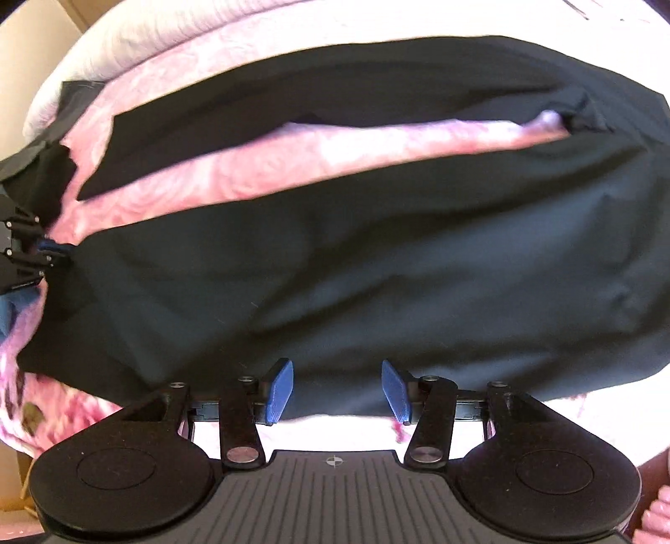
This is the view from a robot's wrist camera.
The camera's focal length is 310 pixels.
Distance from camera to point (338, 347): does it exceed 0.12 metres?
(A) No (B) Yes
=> (B)
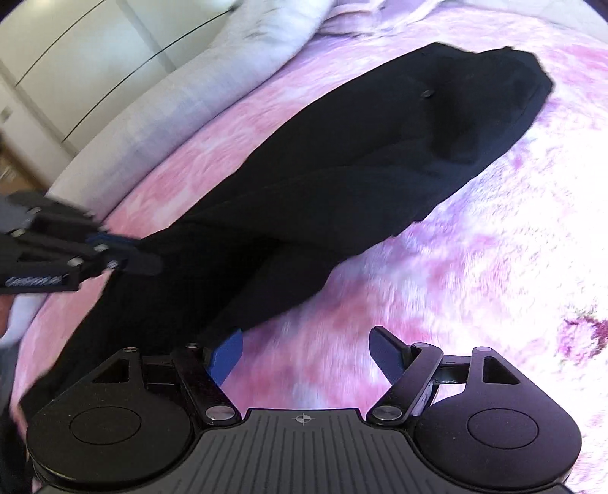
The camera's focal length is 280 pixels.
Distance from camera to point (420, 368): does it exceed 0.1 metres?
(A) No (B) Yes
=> (A)
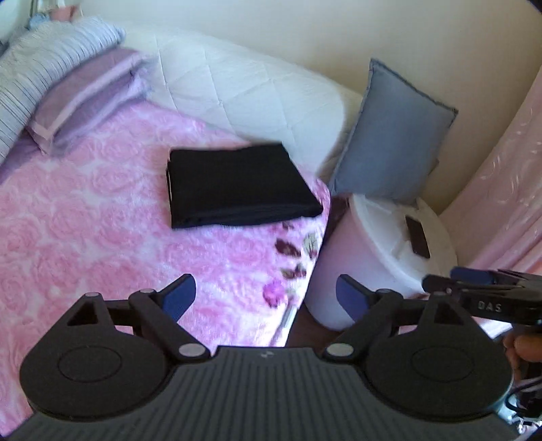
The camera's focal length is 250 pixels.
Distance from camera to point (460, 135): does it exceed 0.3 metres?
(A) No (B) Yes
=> (B)
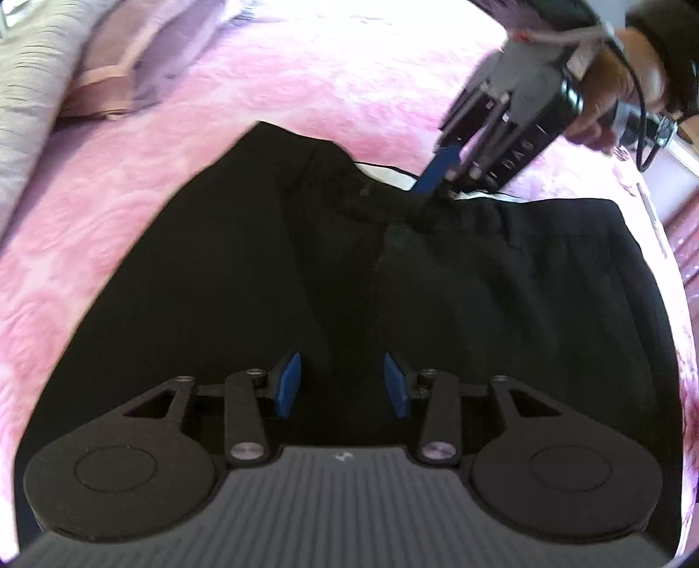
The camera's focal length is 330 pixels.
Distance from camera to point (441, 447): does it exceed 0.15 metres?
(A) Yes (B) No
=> (B)
